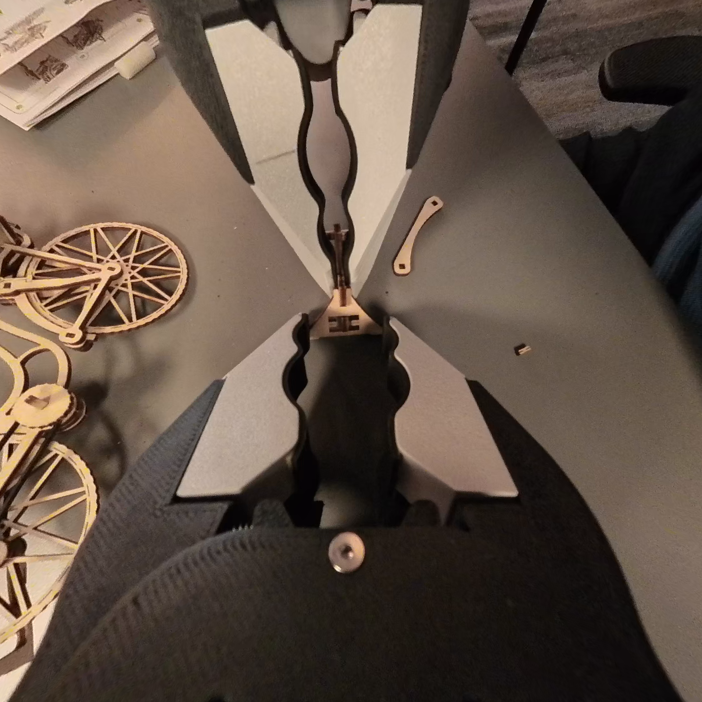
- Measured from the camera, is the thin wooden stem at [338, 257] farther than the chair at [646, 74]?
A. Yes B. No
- B
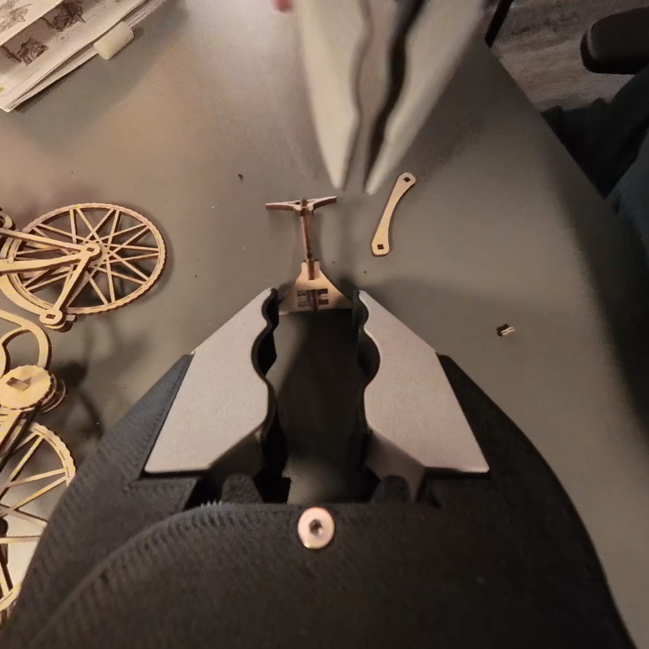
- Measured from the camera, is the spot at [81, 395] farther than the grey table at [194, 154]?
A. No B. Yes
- A
